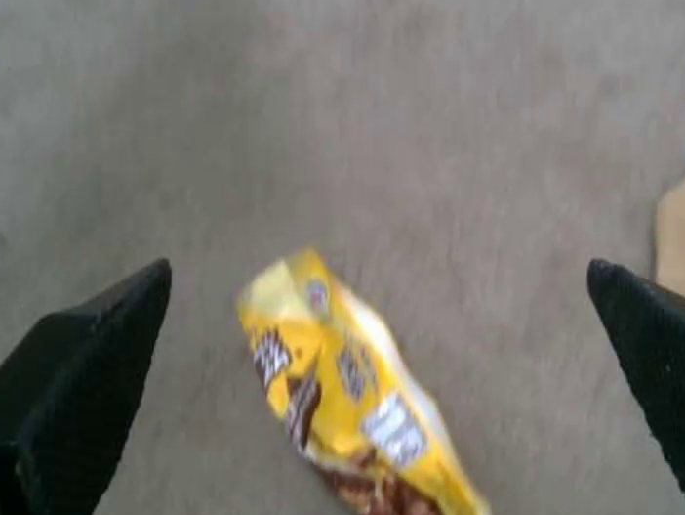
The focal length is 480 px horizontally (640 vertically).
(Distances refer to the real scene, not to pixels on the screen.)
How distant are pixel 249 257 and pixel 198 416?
7.8 centimetres

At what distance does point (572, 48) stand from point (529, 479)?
231 mm

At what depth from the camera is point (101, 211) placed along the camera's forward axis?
30.5 cm

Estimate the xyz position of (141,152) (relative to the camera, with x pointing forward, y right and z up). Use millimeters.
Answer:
(318, -134, 52)

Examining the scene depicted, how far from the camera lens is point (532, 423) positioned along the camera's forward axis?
0.275 meters

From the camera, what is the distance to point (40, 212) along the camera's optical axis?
302 mm

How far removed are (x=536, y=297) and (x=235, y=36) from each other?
0.799 ft

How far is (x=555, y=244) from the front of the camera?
0.305 metres

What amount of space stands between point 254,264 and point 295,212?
0.037m

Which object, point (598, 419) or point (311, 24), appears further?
point (311, 24)

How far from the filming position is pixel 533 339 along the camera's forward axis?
0.944 ft

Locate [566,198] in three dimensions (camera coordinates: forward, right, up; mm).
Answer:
(315, 147, 29)

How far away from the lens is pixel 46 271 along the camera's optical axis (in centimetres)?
29.2

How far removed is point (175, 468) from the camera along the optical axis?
0.866 feet

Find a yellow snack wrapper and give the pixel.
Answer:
(365, 411)

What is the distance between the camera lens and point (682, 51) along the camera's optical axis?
34.9 cm
